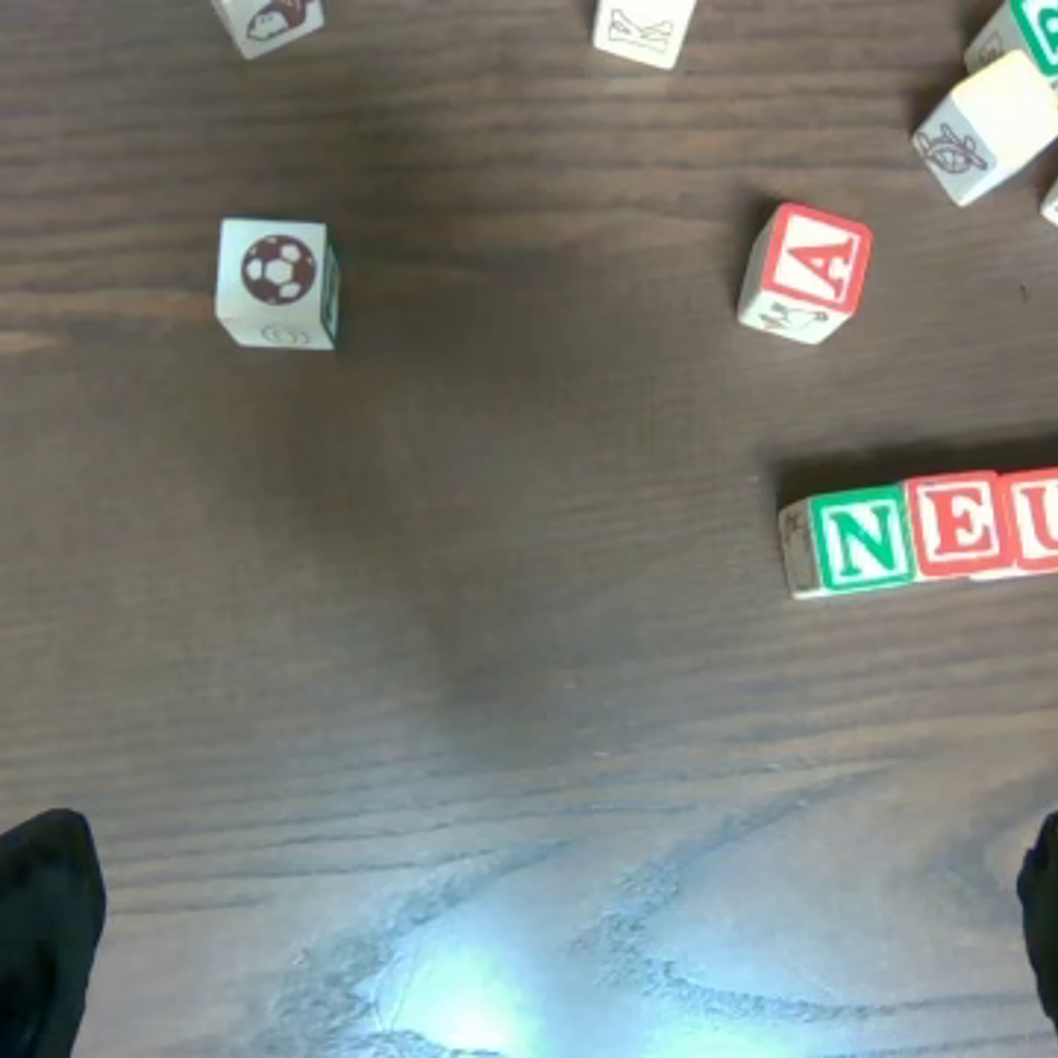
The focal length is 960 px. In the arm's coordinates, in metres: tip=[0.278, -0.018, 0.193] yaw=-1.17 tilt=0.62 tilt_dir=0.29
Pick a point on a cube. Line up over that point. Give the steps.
Cube: at (274, 298)
Where the gripper would land: (498, 739)
Error right in the image: about -0.067 m
Error up in the image: about 0.125 m
Image right, in the arm's axes = (cos(yaw), sin(yaw)) = (cos(-1.17), sin(-1.17)) = (0.390, -0.921)
Image up, in the arm's axes = (-sin(yaw), cos(yaw)) = (0.921, 0.390)
Move = error right * image right + error up * image up = -0.067 * (0.390, -0.921) + 0.125 * (0.921, 0.390) = (0.089, 0.110) m
New position = tip + move = (0.278, -0.018) + (0.089, 0.110) = (0.367, 0.092) m
Length of the move = sqrt(0.089^2 + 0.110^2) = 0.141 m
Lined up to begin with (within 0.02 m)? 0.141 >= 0.02, so no
